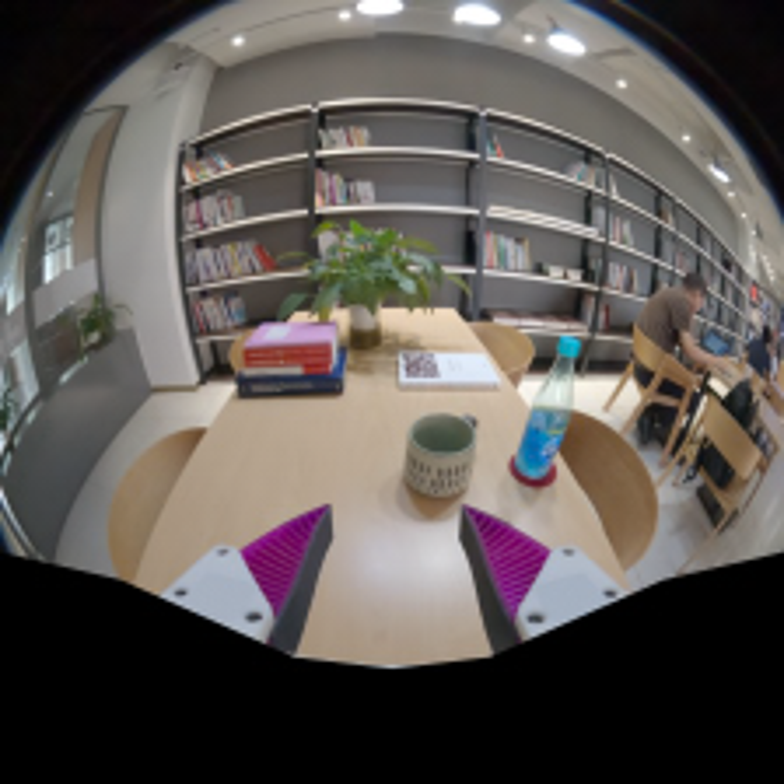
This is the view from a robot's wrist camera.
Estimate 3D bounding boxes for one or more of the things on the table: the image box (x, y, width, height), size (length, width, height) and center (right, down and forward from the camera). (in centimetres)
1. green ceramic mug: [406, 413, 70, 84]; [10.2, 9.1, 9.0]; [7.1, 9.7, 43.4] cm

